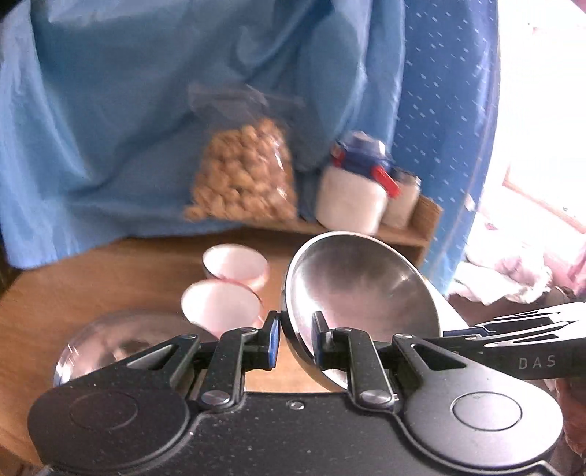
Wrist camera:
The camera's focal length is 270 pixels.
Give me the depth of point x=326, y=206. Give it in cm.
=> It's about 42.2 cm away.
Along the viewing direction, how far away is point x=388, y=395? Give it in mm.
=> Estimated at 58 mm.
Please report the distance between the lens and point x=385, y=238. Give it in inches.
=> 18.5 in, roughly.
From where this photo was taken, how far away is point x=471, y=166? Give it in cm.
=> Somewhere near 49.7 cm.
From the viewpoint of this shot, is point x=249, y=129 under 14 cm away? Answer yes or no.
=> No.
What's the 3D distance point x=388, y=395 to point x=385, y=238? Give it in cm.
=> About 43.9 cm, straight-line.
